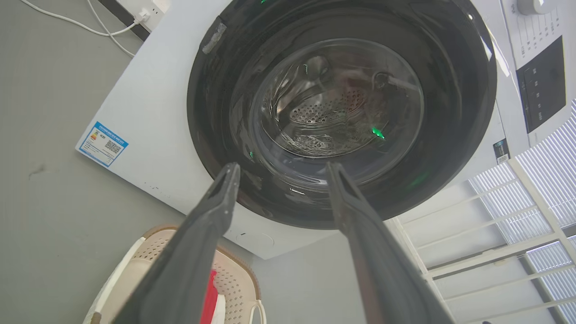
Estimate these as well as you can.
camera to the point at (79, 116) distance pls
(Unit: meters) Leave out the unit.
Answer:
0.534
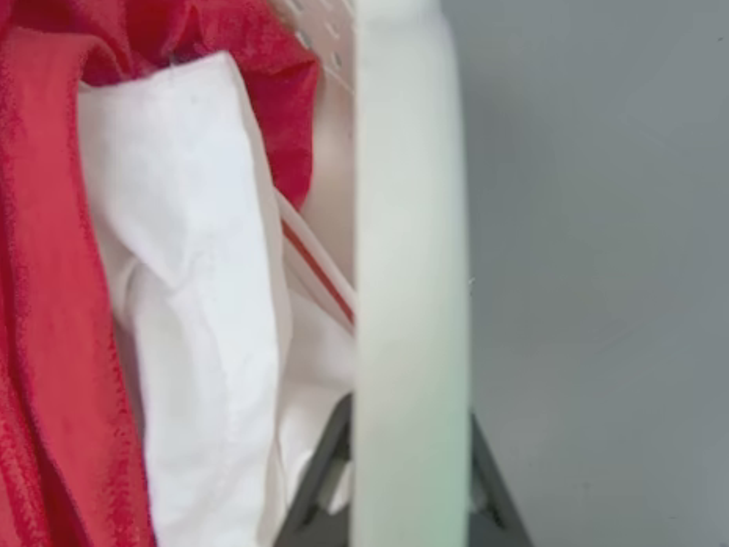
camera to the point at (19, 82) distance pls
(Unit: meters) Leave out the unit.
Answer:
0.191
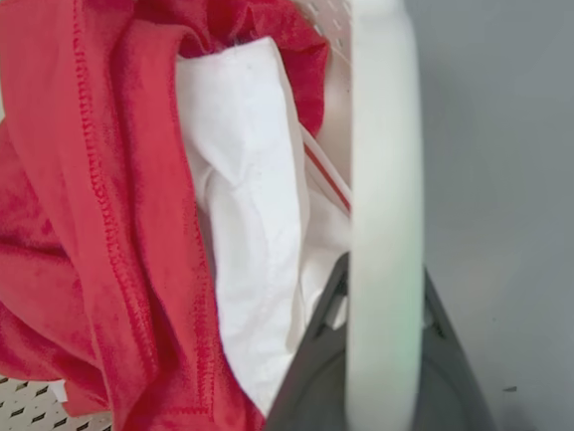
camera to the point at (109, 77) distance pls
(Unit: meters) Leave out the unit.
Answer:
0.195
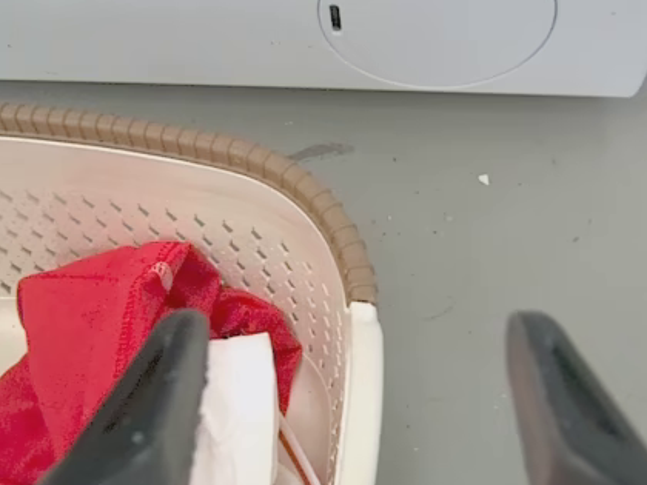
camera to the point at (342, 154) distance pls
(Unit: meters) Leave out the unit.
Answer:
0.451
